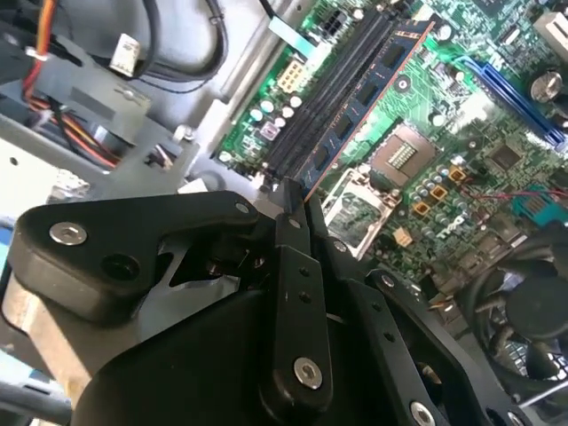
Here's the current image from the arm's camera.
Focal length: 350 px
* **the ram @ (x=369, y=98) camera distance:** 6 inches
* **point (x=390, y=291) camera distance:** 4 inches
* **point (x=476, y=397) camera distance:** 3 inches
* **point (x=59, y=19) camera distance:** 7 inches
